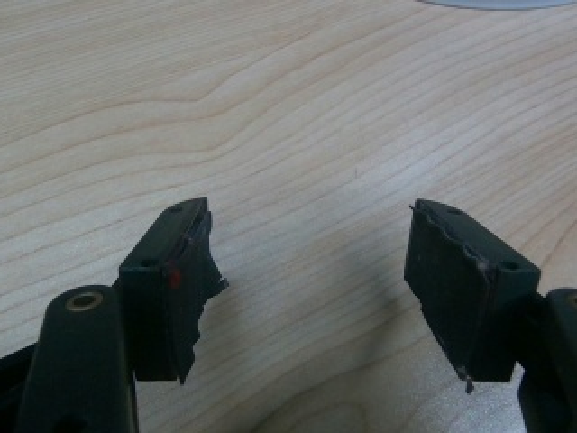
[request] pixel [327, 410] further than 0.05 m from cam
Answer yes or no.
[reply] yes
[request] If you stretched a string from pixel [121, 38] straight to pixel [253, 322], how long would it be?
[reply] about 0.136 m
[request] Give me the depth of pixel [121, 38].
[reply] about 0.167 m
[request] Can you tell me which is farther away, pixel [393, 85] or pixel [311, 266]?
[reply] pixel [393, 85]
